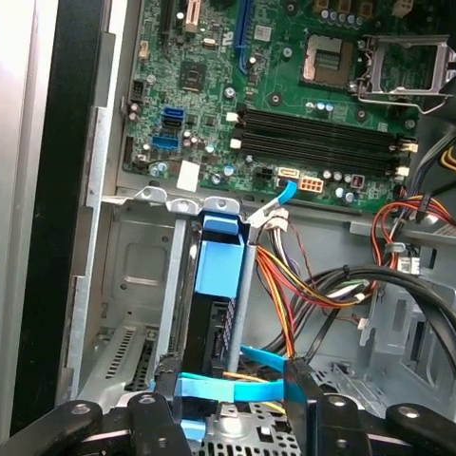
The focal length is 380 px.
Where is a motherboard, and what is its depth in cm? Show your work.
Position in the image: (246, 99)
Opposite edges: (133, 74), (418, 107)
Span in pixels = √((418 - 133)² + (107 - 74)²) = 287 px
True span ≈ 24.4 cm
Depth = focal length × true span / span in pixels = 380 × 24.4 / 287 = 32.3 cm
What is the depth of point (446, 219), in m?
0.291
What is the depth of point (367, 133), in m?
0.319
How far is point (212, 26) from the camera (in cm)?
31.2
